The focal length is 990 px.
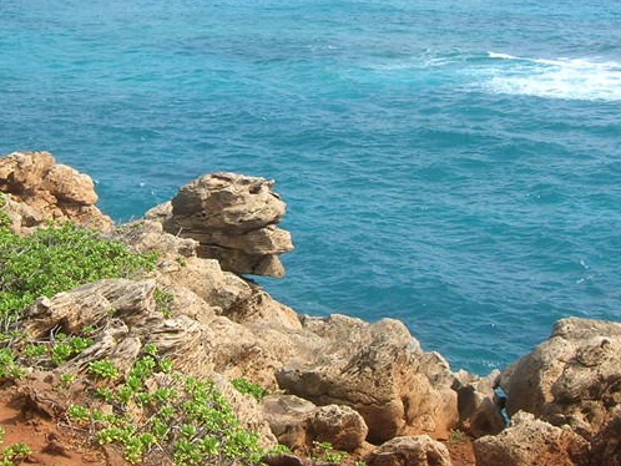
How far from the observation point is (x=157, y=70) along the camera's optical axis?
1798 inches

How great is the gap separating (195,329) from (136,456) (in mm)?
2366

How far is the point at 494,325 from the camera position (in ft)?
71.8

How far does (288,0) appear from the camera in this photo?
78016 mm

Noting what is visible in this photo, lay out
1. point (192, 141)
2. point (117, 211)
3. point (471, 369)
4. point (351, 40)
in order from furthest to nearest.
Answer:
point (351, 40) > point (192, 141) > point (117, 211) > point (471, 369)

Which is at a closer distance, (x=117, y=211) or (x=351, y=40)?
(x=117, y=211)

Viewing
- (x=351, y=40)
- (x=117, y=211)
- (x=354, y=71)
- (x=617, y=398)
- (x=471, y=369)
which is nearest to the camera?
(x=617, y=398)

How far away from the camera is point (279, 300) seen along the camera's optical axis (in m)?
22.4

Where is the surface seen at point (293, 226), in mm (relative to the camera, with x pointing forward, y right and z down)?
(26632, -463, -193)

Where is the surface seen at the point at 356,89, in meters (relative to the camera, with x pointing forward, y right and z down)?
(42.90, 1.94, -6.21)

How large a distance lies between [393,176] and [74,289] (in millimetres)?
20928

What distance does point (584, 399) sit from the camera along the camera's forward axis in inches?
523

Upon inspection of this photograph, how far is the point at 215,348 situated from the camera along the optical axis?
501 inches

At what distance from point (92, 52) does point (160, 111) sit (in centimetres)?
1477

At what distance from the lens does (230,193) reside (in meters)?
20.6

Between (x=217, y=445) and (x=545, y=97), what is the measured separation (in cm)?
3523

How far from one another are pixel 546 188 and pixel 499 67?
19423 millimetres

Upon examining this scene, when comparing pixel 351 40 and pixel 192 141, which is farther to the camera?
pixel 351 40

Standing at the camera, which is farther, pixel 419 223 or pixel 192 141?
pixel 192 141

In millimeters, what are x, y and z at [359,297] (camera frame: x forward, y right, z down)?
(22896, 1084, 1431)

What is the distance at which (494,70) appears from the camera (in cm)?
4791

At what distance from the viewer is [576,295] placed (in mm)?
23450

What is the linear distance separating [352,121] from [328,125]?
1.12 meters
